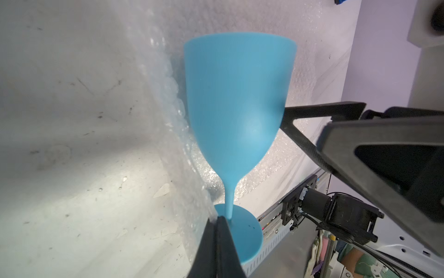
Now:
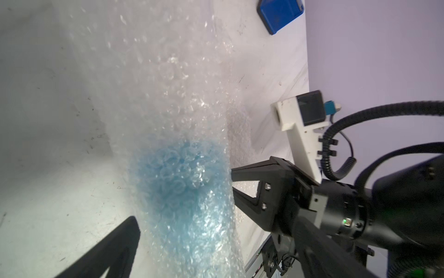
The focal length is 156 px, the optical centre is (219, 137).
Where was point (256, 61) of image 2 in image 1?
[320, 25]
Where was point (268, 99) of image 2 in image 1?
[319, 66]
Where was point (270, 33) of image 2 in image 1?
[336, 3]
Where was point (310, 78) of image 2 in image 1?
[349, 64]
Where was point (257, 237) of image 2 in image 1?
[284, 186]
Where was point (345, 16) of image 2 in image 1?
[401, 6]
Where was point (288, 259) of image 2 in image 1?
[299, 217]
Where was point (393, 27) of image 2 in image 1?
out of view
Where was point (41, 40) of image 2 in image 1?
out of view
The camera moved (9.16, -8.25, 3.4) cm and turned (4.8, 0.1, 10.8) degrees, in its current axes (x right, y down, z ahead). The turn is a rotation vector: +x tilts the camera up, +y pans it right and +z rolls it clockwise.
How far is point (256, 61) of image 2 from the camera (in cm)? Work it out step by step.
Match in image 1: (320, 25)
Lens distortion: small, but non-square pixels can throw off triangulation
Depth ≈ 29.4 cm
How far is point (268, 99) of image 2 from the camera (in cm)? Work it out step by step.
Match in image 1: (319, 66)
Lens distortion: small, but non-square pixels can throw off triangulation
Depth ≈ 32.6 cm
